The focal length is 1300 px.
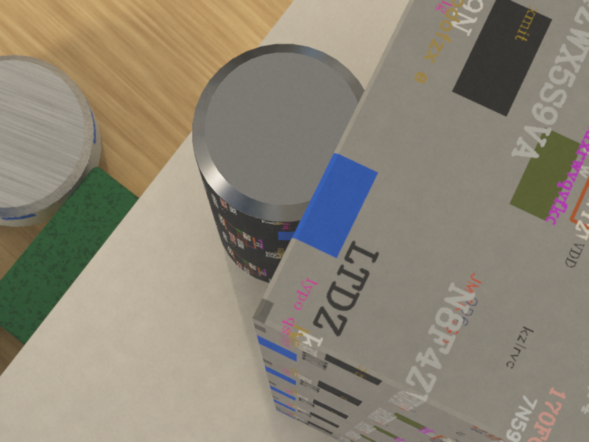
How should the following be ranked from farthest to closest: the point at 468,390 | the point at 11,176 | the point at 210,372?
the point at 11,176 → the point at 210,372 → the point at 468,390

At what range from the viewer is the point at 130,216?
50.3 cm

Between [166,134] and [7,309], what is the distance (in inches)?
4.95

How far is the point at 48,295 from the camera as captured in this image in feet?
2.13

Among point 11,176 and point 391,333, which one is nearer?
point 391,333

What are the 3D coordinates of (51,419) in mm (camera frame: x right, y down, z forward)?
(-91, 74, 488)

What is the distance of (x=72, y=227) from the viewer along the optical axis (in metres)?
0.66

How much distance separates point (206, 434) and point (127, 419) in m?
0.03

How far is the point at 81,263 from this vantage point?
65.1 centimetres

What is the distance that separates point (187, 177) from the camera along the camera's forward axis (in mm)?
506

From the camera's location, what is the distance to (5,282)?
2.130ft

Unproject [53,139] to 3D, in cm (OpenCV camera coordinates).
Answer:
(-12.2, -4.1, 65.7)

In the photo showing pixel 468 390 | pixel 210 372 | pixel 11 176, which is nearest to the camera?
pixel 468 390

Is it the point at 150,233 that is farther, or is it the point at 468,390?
the point at 150,233

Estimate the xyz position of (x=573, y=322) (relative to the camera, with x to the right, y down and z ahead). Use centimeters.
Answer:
(4.3, 1.6, 20.2)

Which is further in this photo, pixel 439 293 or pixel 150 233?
pixel 150 233

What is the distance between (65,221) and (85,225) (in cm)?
1.0

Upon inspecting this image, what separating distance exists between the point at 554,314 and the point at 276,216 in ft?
0.57

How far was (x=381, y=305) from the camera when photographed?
0.20m

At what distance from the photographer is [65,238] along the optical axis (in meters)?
0.65

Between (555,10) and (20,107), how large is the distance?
0.48 m

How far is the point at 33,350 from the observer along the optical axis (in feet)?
1.62

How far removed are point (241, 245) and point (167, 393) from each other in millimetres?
85
